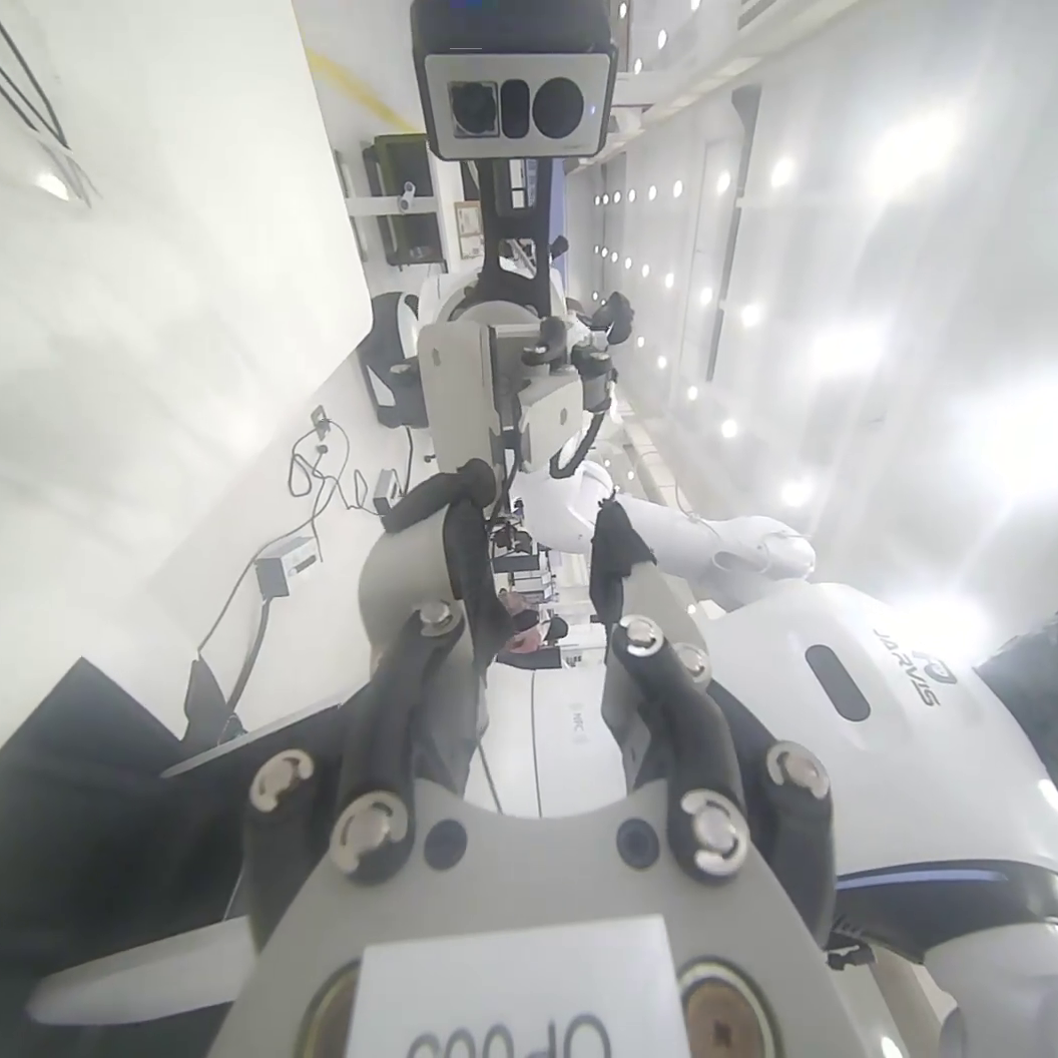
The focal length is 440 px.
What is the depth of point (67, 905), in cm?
44.8
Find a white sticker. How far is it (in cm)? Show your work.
Position in the image: (514, 988)
Edge pixels: (355, 986), (676, 986)
Size in the image = 676 - 355 = 321 px
Real size ~ 3.4 cm
Distance = focal length * real size / size in the image = 440 * 3.4 / 321 = 4.7 cm
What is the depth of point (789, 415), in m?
4.830
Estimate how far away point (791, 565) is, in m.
0.556
